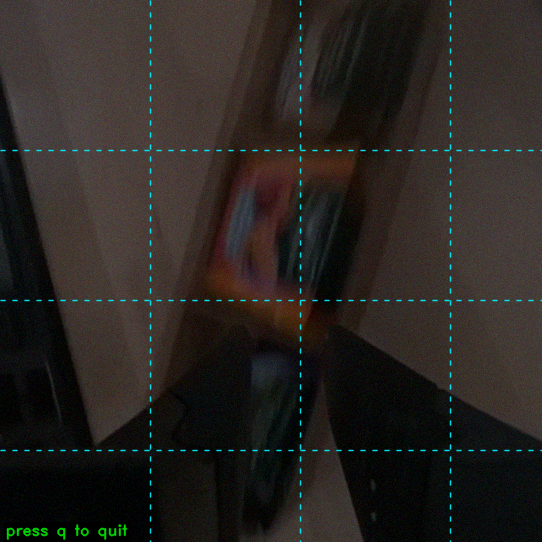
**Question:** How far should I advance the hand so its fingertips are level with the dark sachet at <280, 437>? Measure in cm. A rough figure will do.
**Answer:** 6

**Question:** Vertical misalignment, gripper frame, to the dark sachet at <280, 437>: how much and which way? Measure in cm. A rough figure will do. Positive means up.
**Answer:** -7

